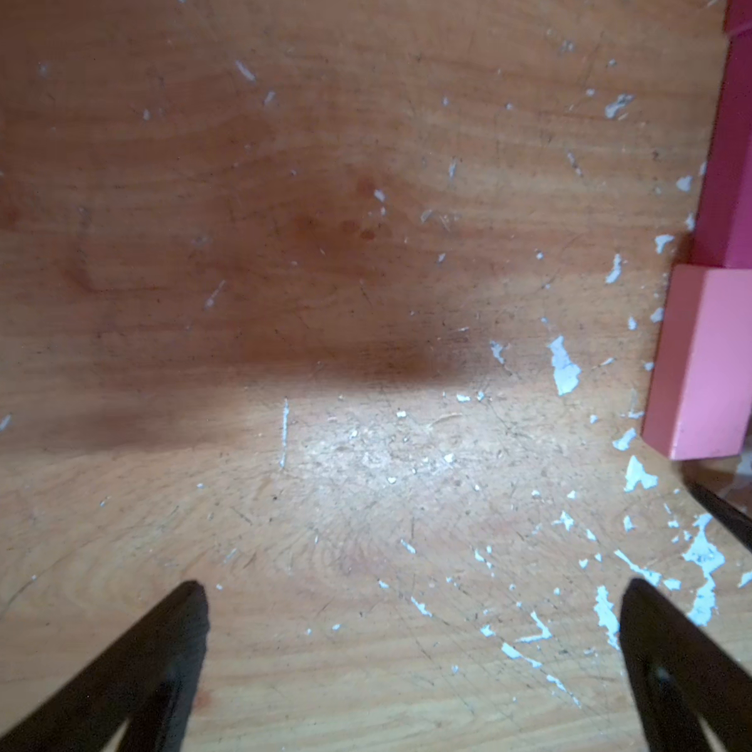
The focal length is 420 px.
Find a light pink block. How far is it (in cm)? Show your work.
Position in the image: (722, 304)
Opposite edges: (690, 458), (729, 269)
Size in pixels = √((729 - 690)² + (458 - 269)²) = 193 px
Actual size ≈ 6.0 cm
Distance from the camera = focal length × actual size / size in pixels = 420 × 6.0 / 193 = 13.1 cm
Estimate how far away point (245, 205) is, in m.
0.110
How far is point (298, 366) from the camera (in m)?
0.125
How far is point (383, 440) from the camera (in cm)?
13.7
